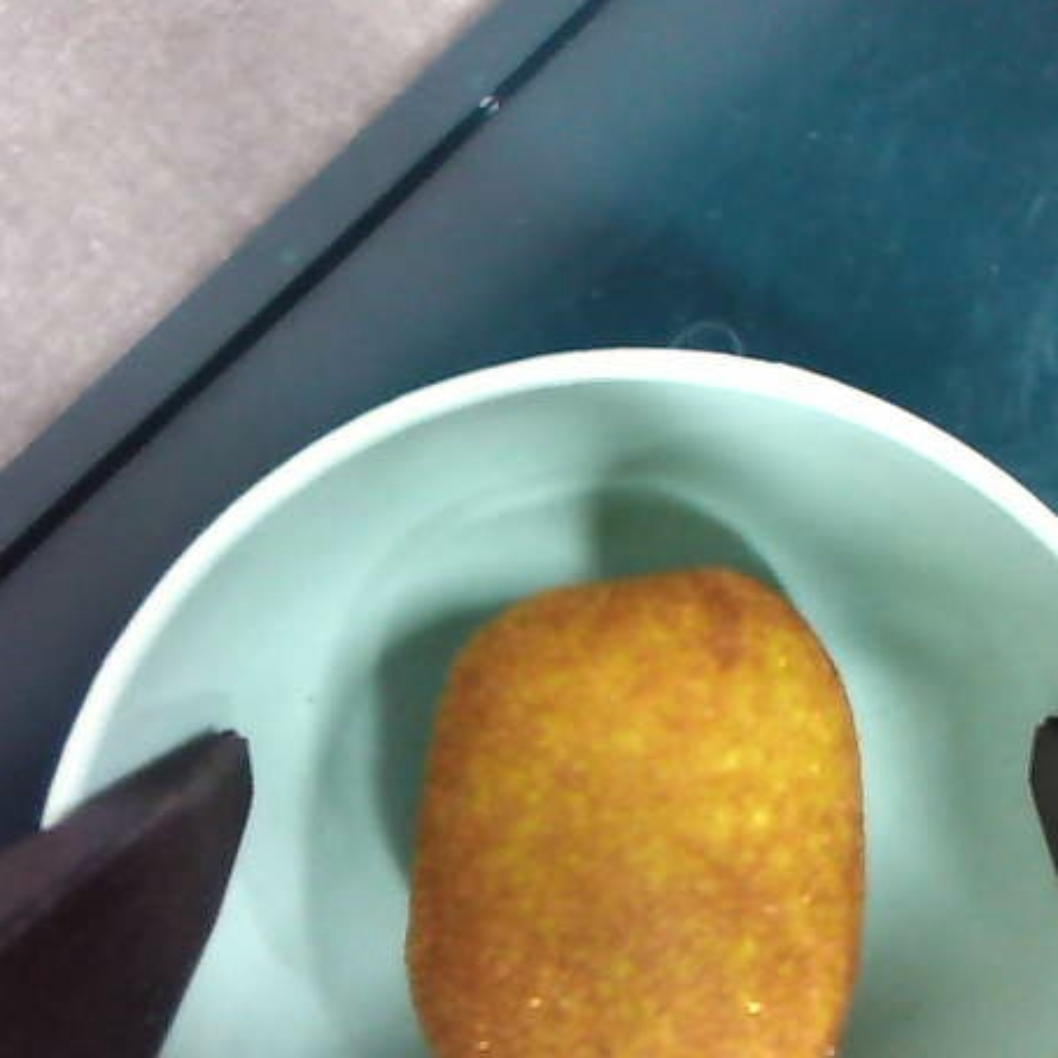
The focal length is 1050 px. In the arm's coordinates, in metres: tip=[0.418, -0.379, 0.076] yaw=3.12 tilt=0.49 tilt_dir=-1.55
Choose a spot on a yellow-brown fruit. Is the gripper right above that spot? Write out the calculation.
Yellow-brown fruit: at (642, 814)
Going straight down, the gripper lands at: (656, 754)
Offset right in the picture ≈ -0.002 m
Offset up in the picture ≈ -0.006 m
Picture right, in the arm's axes = (cos(yaw), sin(yaw)) = (cos(3.12), sin(3.12)) = (-1.000, 0.022)
Picture up, in the arm's axes = (-sin(yaw), cos(yaw)) = (-0.022, -1.000)
Move = offset right × picture right + offset up × picture up = -0.002 × (-1.000, 0.022) + (-0.006) × (-0.022, -1.000) = (0.002, 0.006) m
Target = tip + move = (0.418, -0.379) + (0.002, 0.006) = (0.420, -0.373) m
Distance to move = √(0.002² + 0.006²) = 0.006 m
Lined up (within 0.02 m)? 0.006 < 0.02, so yes
